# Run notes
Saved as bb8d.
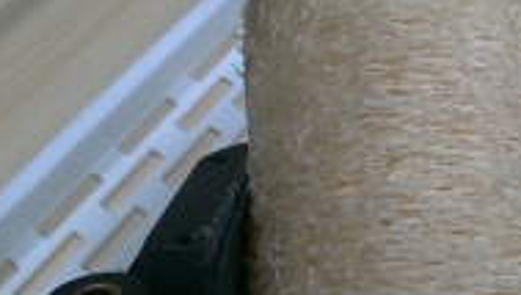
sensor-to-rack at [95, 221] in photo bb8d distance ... 178 millimetres
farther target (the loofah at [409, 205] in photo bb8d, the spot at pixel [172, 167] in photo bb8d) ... the spot at pixel [172, 167] in photo bb8d
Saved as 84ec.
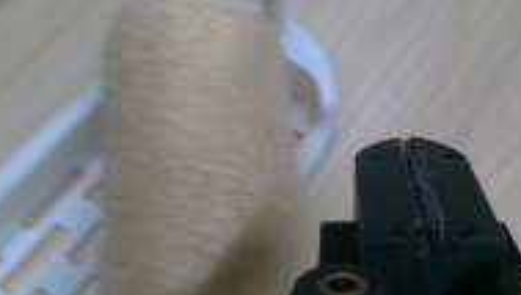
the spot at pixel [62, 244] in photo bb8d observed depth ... 176 millimetres
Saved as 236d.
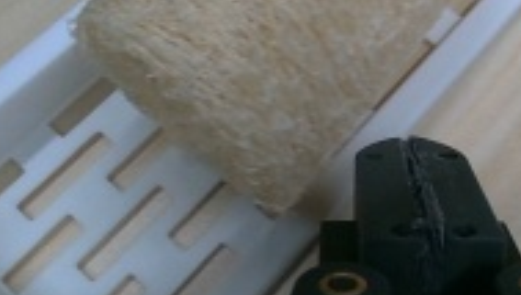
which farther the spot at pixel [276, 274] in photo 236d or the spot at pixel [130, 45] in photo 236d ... the spot at pixel [276, 274] in photo 236d
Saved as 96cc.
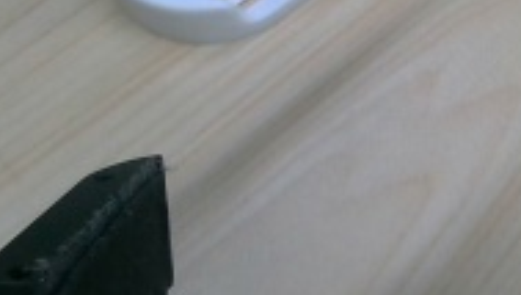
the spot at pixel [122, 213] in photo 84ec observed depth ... 132 millimetres
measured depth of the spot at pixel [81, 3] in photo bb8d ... 219 millimetres
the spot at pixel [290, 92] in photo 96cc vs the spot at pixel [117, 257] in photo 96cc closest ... the spot at pixel [117, 257] in photo 96cc
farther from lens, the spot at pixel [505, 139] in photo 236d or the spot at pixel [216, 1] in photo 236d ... the spot at pixel [505, 139] in photo 236d
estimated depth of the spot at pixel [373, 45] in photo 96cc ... 186 millimetres
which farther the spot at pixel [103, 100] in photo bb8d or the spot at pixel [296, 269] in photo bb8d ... the spot at pixel [103, 100] in photo bb8d
